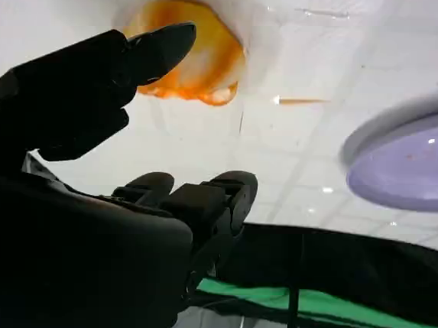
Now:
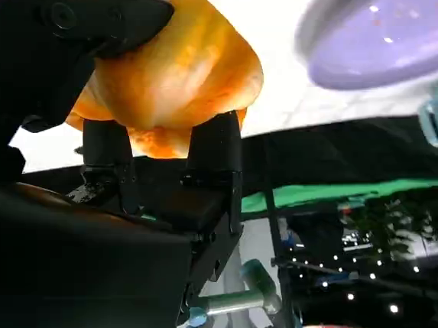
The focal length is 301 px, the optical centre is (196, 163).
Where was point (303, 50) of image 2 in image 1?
[345, 161]
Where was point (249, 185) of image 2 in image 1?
[275, 277]
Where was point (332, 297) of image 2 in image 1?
out of view
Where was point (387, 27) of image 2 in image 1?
[418, 161]
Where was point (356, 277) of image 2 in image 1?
out of view
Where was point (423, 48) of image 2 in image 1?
out of view
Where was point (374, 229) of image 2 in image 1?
out of view
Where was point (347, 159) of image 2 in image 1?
[385, 284]
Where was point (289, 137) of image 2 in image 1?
[328, 242]
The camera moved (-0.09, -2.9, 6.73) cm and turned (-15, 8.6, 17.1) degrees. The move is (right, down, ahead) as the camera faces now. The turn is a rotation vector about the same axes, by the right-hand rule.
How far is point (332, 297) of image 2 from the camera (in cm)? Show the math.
In image 1: out of view, so can't triangulate
Depth ≈ 492.7 cm
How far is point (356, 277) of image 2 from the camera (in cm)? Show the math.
In image 1: out of view, so can't triangulate
Depth ≈ 480.2 cm
